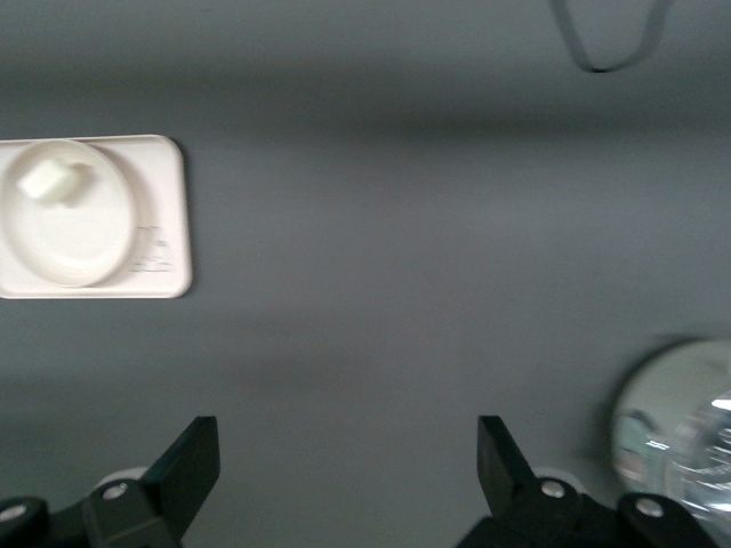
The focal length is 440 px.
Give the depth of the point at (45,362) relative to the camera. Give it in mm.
656mm from the camera.
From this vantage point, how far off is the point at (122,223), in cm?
Maybe 61cm.
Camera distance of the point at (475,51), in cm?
It's about 55cm away.
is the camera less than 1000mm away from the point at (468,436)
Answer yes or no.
yes
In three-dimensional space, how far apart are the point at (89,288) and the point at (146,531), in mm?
~651mm
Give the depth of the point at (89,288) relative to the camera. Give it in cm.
63cm.
